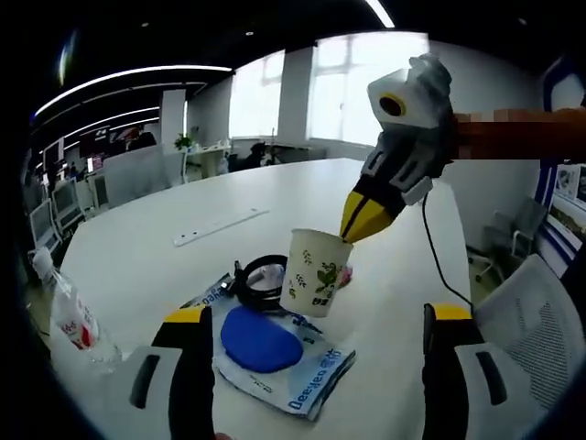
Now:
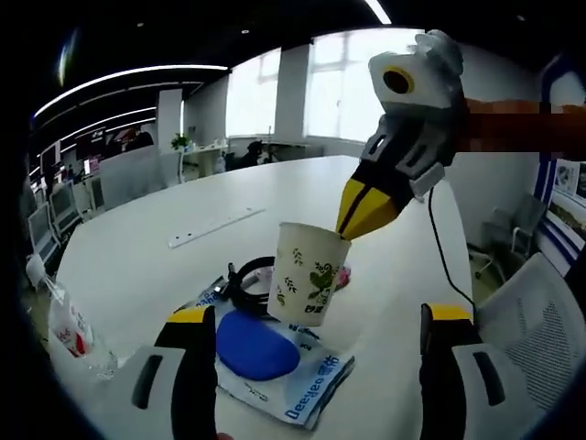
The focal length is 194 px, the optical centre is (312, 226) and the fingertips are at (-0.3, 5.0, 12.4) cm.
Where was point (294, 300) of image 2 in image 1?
[303, 294]
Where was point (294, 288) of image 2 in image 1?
[304, 283]
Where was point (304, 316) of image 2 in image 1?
[311, 308]
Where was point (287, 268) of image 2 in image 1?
[297, 266]
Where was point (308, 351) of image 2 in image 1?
[311, 345]
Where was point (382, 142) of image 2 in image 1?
[379, 158]
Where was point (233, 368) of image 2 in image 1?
[238, 361]
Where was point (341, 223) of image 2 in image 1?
[344, 228]
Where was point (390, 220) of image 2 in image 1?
[385, 226]
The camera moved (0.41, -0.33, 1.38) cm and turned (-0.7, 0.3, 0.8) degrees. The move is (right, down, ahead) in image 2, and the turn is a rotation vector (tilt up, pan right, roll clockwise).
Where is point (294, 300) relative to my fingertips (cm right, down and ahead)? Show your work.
In image 1: (303, 294)
Lens distortion: small
Corrected for the turn = (303, 294) rotated by (0.7, -0.3, -0.8) degrees = (303, 291)
Parallax in x = 303 - 294 = 9 px, too small to triangulate
Estimated depth: about 14.7 cm
Right of the camera: about -1.4 cm
Down from the camera: about 6.0 cm
Offset = (right, down, depth) - fingertips = (-1.4, 6.0, 14.7) - (-0.3, 5.0, 12.4) = (-1.1, 1.0, 2.3) cm
Between the fingers? no
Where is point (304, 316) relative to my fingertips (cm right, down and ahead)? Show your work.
In image 1: (311, 308)
Lens distortion: too large to triangulate
Estimated depth: about 14.7 cm
Right of the camera: about -0.6 cm
Down from the camera: about 7.4 cm
Offset = (right, down, depth) - fingertips = (-0.6, 7.4, 14.7) - (-0.3, 5.0, 12.4) = (-0.3, 2.4, 2.3) cm
Between the fingers? no
